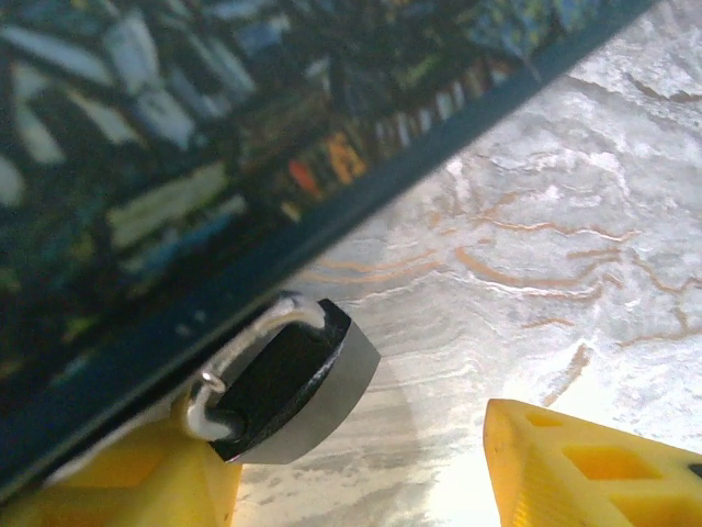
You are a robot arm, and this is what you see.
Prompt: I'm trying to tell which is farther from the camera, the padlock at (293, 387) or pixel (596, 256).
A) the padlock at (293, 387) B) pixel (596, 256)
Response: B

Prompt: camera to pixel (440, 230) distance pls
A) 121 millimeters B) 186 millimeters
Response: A

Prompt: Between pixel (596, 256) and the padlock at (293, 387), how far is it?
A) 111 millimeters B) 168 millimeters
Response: A

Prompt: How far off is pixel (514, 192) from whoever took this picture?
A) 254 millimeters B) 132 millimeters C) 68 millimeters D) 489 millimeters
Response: B

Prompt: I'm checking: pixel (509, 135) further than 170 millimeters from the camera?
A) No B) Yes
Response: A

